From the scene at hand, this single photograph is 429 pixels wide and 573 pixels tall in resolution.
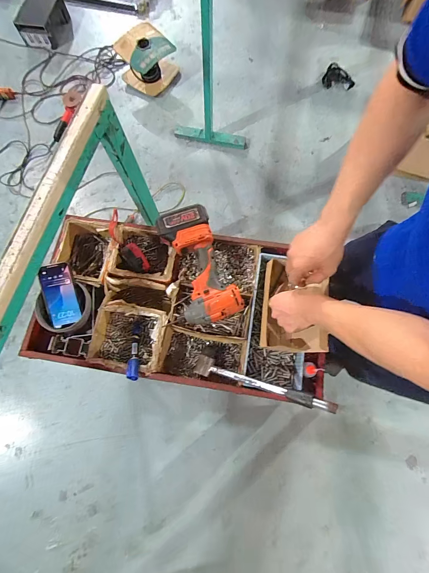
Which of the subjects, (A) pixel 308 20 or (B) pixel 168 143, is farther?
(A) pixel 308 20

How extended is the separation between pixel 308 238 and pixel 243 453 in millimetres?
1019

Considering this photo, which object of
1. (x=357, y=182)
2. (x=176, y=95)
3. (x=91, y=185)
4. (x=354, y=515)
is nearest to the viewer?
(x=357, y=182)

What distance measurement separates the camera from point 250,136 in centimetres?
153.7

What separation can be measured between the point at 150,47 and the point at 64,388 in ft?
5.946

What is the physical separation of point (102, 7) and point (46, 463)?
2.781m

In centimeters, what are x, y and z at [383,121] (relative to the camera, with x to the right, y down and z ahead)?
(23.6, -23.0, 39.1)

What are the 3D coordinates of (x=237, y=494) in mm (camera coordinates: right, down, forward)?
(93, 829, 1117)

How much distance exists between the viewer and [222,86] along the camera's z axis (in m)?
1.635

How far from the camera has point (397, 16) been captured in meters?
1.644

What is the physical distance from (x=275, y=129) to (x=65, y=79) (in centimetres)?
132.8

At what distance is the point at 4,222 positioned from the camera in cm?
146.5

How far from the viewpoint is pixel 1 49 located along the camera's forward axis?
1718mm

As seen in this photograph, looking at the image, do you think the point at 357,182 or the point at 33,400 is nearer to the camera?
the point at 357,182

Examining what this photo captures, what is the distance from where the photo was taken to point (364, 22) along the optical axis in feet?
5.599

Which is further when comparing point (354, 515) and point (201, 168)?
point (201, 168)

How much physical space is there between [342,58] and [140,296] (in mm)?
1886

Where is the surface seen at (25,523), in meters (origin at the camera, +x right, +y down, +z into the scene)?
(-0.734, 0.922, 1.092)

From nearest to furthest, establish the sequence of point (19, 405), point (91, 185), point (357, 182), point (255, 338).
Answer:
point (357, 182)
point (255, 338)
point (19, 405)
point (91, 185)

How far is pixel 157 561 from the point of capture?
105.8cm

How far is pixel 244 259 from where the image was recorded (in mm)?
691

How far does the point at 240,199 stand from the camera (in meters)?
1.461

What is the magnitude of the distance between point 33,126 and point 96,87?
1439mm
